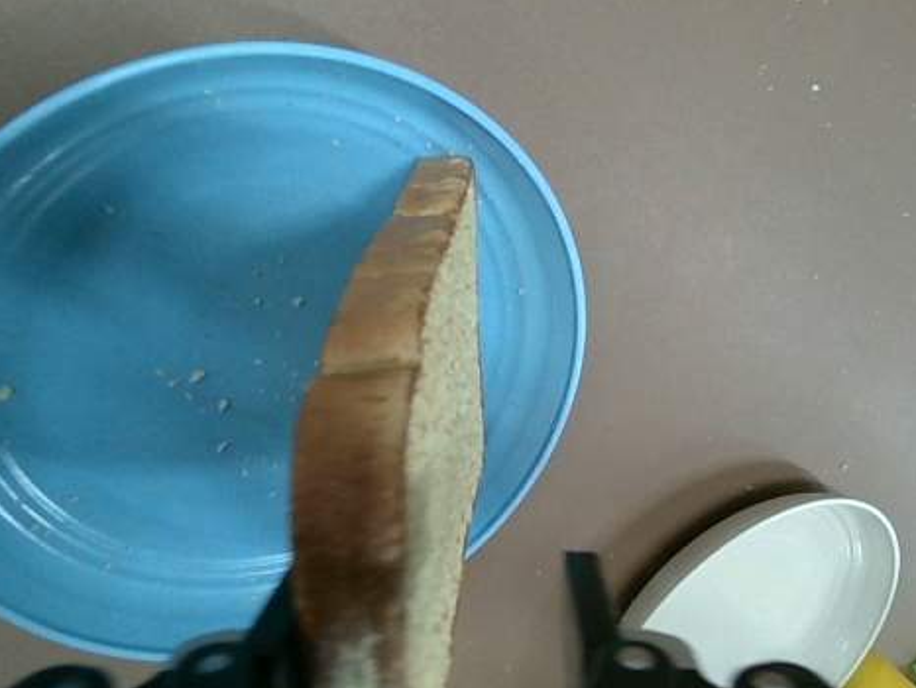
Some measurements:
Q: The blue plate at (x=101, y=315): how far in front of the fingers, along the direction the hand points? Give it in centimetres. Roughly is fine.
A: About 5 centimetres
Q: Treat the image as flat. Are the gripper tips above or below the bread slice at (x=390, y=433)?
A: Below
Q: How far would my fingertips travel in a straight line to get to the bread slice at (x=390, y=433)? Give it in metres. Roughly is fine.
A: About 0.08 metres
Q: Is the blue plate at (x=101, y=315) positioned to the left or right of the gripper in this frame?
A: Left
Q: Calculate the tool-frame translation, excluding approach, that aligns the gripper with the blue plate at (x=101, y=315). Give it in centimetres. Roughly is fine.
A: 10 centimetres left / 5 centimetres up
